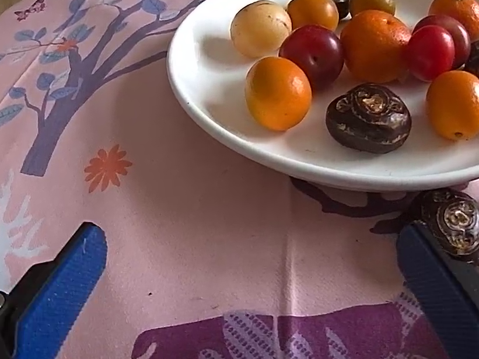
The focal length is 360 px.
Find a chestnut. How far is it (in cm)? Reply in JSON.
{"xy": [371, 120], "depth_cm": 16.3}
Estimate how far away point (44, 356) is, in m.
0.062
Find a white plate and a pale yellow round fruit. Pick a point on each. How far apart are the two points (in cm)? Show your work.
White plate: at (205, 65), depth ≈ 23.2 cm
Pale yellow round fruit: at (261, 25), depth ≈ 23.0 cm
Difference in the image plane ≈ 4.5 cm
Depth difference = 23.2 - 23.0 = 0.2 cm
Straight-line distance = √(difference in the image plane² + depth difference²) = √(4.5² + 0.2²) = 4.5 cm
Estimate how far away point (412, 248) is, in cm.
10.0
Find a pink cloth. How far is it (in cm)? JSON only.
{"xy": [248, 349], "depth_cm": 12.3}
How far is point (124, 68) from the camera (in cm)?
27.6
